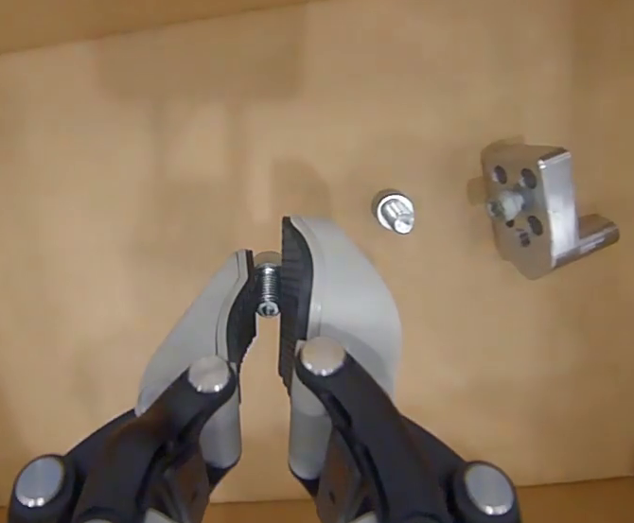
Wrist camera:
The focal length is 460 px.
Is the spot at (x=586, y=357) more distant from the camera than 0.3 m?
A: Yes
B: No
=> B
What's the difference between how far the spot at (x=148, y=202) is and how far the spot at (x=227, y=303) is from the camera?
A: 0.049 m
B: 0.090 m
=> A
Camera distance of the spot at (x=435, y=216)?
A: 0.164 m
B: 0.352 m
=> A
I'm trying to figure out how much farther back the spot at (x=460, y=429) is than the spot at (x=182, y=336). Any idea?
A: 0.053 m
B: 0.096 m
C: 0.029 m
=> B
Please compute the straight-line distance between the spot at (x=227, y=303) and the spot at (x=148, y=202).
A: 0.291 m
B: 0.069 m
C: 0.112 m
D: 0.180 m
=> B
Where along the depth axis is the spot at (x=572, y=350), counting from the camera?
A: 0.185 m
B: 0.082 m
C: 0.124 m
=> A
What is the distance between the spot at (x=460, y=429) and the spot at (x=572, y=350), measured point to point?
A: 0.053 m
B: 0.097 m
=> A
